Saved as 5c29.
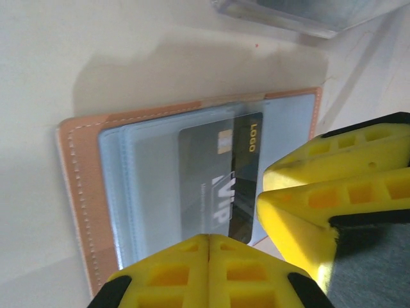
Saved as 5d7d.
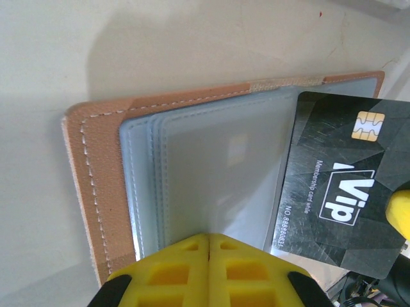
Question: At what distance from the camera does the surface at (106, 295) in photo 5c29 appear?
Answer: 2.2 inches

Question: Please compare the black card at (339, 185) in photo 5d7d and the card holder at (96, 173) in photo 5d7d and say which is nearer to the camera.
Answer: the card holder

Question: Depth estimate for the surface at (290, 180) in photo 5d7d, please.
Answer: 4.3 inches

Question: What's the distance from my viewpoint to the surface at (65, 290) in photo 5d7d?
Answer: 3.0 inches

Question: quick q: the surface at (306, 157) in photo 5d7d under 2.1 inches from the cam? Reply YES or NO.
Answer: NO

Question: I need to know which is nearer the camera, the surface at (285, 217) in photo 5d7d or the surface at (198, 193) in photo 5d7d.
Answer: the surface at (198, 193) in photo 5d7d

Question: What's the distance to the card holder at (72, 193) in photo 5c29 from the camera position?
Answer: 3.5 inches

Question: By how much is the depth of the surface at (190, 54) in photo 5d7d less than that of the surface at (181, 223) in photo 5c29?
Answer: 1.7 inches

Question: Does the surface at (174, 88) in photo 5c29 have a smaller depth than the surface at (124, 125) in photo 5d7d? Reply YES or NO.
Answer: NO

